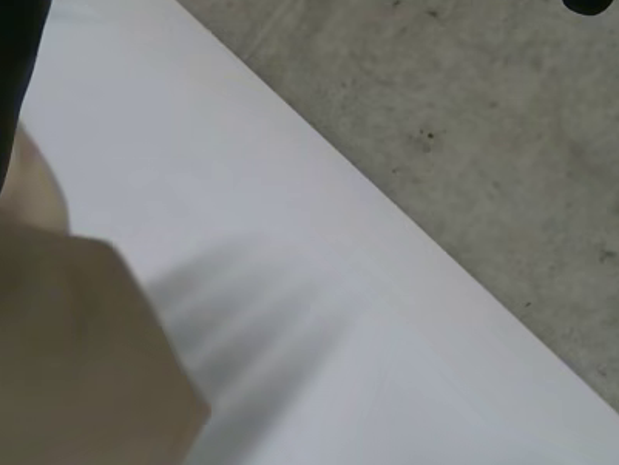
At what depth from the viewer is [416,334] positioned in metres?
0.445

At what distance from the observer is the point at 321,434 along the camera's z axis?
30.5cm

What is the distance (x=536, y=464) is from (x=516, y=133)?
300 millimetres

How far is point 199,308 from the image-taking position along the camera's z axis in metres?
0.317

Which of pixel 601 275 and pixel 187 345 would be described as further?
pixel 601 275

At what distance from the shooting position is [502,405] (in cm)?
45.4

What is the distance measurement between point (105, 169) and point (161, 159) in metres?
0.051

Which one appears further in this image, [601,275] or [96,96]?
[601,275]

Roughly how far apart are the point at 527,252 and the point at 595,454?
7.55 inches

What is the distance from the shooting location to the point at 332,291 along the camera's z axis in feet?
1.362

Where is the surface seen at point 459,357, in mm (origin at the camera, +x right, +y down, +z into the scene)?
(113, 94, 464)

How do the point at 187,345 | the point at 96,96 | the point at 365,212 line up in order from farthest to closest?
the point at 365,212 → the point at 96,96 → the point at 187,345

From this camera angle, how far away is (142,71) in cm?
47.2

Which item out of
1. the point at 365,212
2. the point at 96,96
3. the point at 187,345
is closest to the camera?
the point at 187,345

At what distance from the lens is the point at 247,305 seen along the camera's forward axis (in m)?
0.345

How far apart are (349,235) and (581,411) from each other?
0.267 metres

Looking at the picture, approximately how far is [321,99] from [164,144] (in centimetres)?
26.9

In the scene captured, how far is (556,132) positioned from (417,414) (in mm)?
326

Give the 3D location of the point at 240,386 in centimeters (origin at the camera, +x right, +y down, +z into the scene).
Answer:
(-3.3, 7.3, 29.4)

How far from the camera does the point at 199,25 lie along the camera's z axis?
66.7 cm

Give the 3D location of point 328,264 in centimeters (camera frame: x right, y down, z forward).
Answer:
(1.3, 2.3, 43.7)

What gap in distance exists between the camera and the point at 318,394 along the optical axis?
326 millimetres
